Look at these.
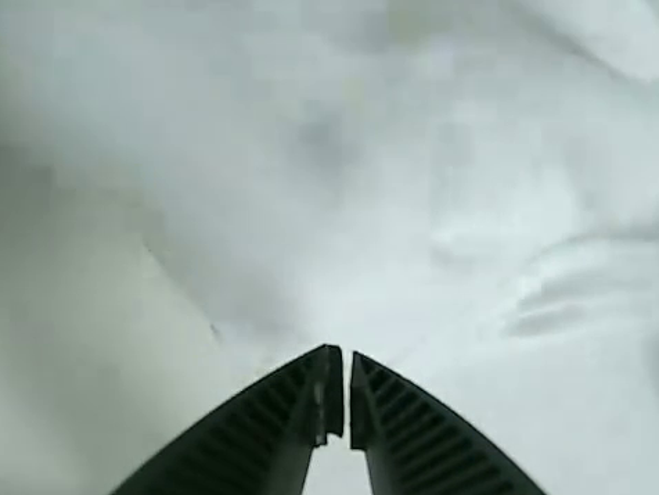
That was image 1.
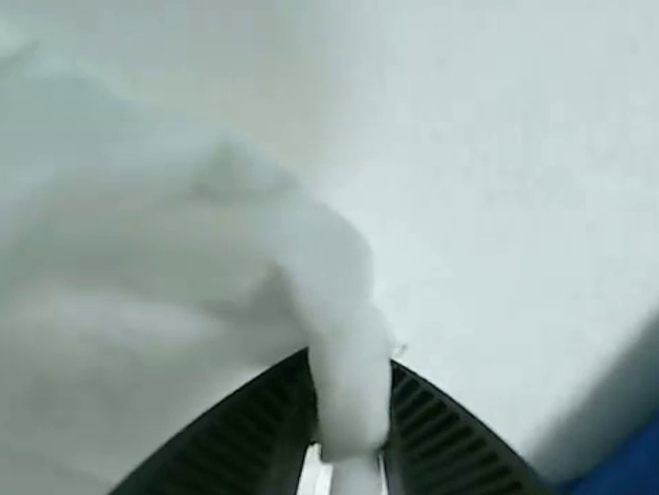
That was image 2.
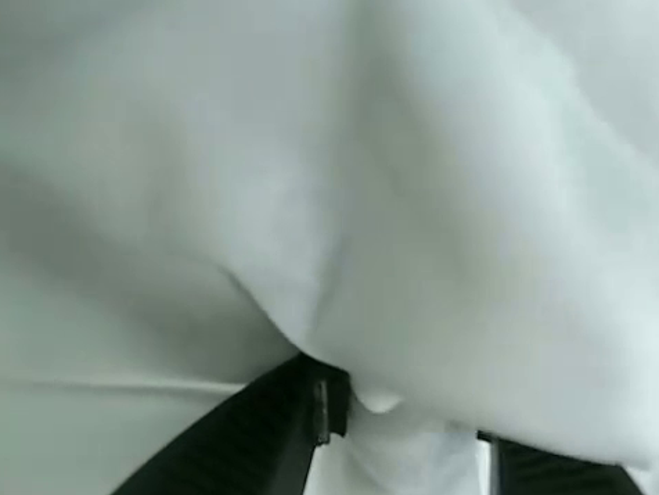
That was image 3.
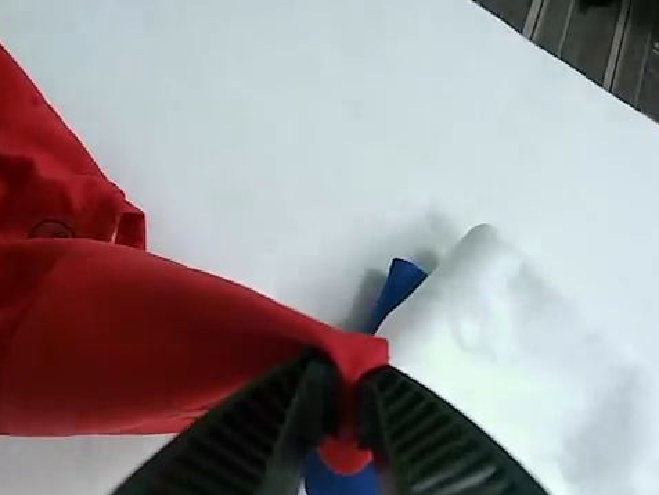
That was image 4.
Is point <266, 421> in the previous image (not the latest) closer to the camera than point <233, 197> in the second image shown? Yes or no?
Yes
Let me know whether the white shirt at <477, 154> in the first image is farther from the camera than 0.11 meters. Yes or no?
Yes
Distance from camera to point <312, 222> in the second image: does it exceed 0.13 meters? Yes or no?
Yes
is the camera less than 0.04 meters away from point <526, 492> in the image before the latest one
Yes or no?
No
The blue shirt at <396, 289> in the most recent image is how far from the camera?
0.300 meters
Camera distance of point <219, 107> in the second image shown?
0.164 meters
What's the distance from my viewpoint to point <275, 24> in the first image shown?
0.152 meters
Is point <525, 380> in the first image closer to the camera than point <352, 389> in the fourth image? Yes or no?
No
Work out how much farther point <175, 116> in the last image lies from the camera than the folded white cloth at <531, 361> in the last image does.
0.042 meters
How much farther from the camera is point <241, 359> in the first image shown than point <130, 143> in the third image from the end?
0.045 meters
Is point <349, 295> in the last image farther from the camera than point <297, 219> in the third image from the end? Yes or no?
Yes
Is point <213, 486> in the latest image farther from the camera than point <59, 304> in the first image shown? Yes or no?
No
